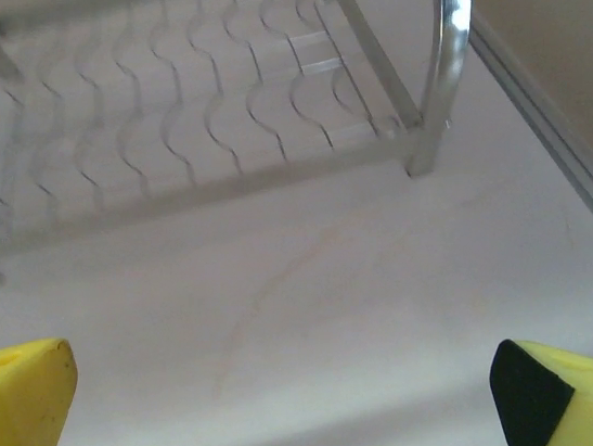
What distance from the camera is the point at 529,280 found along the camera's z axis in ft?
1.035

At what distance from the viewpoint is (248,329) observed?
1.023 ft

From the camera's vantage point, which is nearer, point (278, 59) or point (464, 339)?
point (464, 339)

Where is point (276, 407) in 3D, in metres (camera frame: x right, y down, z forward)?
(-0.013, 0.122, 0.285)

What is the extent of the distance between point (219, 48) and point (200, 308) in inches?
10.01

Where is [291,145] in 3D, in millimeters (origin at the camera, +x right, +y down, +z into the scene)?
(-5, -65, 359)

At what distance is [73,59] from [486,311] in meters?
0.448

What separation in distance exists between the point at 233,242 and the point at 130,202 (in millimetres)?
88

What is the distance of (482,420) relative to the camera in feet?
0.901

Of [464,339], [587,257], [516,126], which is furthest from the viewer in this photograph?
[516,126]

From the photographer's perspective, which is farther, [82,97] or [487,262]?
[82,97]

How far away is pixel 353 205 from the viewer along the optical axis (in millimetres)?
356

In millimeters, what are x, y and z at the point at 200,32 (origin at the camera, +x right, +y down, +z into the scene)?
(-99, -195, 425)

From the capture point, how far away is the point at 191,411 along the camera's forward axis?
28.7 centimetres

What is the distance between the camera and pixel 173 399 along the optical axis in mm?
291

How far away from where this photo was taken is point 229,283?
0.330 meters

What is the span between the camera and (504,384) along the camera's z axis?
0.093 m

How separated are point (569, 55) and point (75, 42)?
0.502 meters

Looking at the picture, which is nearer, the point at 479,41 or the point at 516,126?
the point at 516,126

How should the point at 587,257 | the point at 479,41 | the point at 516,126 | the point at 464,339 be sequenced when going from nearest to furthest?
the point at 464,339
the point at 587,257
the point at 516,126
the point at 479,41

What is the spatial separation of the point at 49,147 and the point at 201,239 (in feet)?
0.646

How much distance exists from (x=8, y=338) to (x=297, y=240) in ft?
0.777

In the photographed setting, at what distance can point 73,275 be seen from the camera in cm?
34.2
